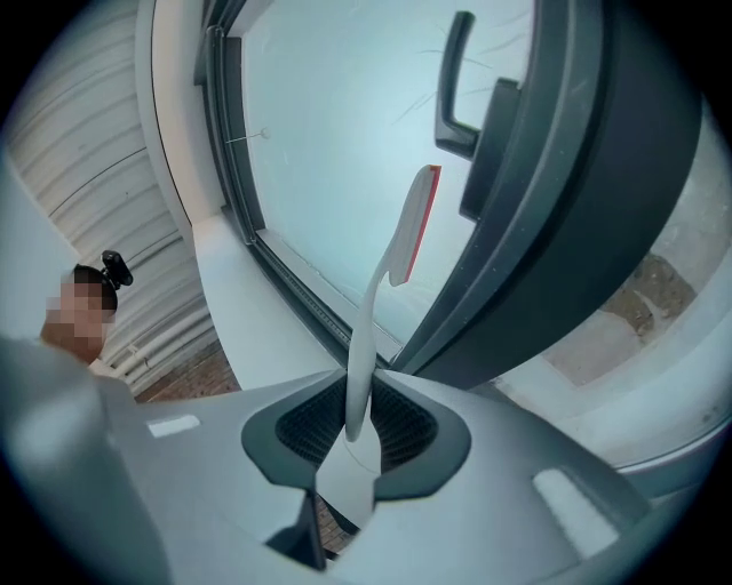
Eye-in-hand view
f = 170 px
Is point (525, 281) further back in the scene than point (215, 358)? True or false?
false
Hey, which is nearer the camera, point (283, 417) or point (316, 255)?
Closer: point (283, 417)
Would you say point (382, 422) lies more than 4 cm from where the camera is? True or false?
true
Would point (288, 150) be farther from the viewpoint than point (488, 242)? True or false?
true
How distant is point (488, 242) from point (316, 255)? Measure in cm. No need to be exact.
Around 44 cm, point to point.
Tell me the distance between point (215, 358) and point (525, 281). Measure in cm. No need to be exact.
About 200 cm, straight-line.
